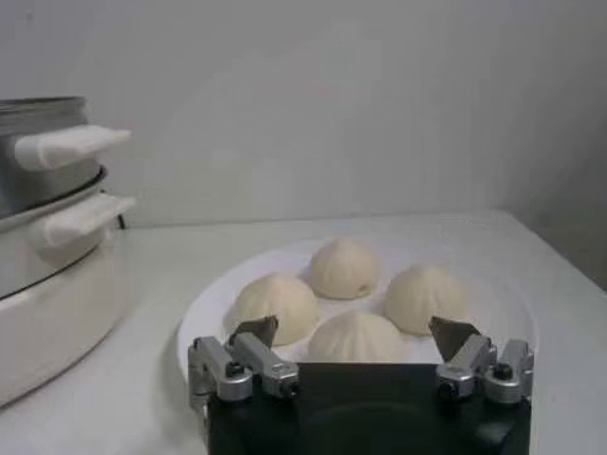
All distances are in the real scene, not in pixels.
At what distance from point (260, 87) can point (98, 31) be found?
0.237m

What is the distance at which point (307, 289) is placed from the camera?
0.390m

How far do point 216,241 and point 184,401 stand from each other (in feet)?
1.054

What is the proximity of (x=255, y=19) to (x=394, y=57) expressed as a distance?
0.203 m

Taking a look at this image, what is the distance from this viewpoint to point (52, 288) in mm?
343

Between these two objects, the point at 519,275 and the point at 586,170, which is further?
the point at 586,170

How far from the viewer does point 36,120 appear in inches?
12.57

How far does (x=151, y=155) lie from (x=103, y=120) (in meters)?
0.084

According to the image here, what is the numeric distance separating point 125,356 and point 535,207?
2.057 ft

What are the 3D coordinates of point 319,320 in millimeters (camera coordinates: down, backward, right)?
(94, -407, 17)

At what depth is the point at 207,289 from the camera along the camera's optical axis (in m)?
0.423

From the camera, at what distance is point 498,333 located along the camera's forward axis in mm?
346

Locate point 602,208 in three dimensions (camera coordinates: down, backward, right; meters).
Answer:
(-0.032, -0.637, 0.502)

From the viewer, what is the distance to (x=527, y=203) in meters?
0.641

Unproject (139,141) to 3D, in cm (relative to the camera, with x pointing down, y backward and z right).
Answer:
(-13.3, -64.9, -25.4)

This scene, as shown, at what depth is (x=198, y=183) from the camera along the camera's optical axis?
66.9cm

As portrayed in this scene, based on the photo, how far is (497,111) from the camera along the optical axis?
1.932ft

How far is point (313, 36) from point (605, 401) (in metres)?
0.536

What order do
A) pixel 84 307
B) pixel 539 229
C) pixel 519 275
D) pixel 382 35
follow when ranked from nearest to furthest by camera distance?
pixel 84 307 < pixel 519 275 < pixel 382 35 < pixel 539 229

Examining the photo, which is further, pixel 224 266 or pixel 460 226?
pixel 460 226

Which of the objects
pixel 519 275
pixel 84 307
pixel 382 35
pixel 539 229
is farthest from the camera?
pixel 539 229

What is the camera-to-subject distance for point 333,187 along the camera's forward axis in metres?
0.654
